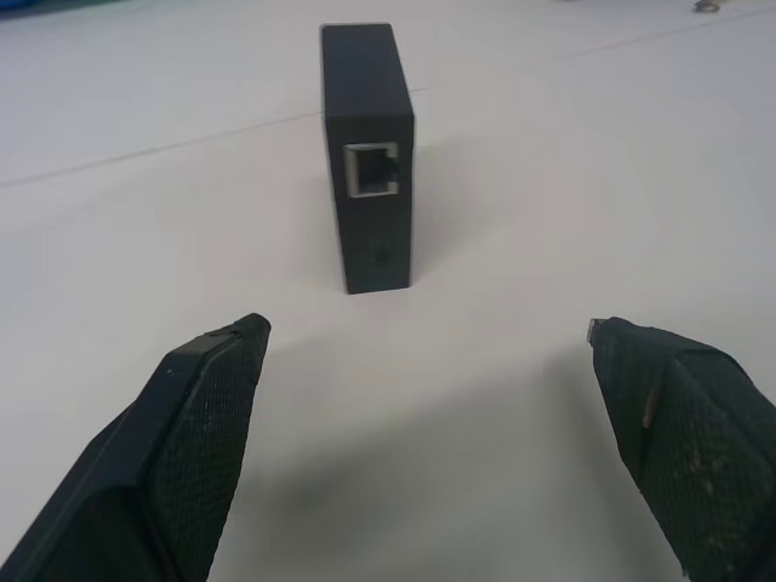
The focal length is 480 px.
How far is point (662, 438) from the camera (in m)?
0.072
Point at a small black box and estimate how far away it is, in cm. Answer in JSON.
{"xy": [367, 108], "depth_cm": 10.4}
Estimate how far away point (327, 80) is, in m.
0.112
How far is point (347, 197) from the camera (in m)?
0.115
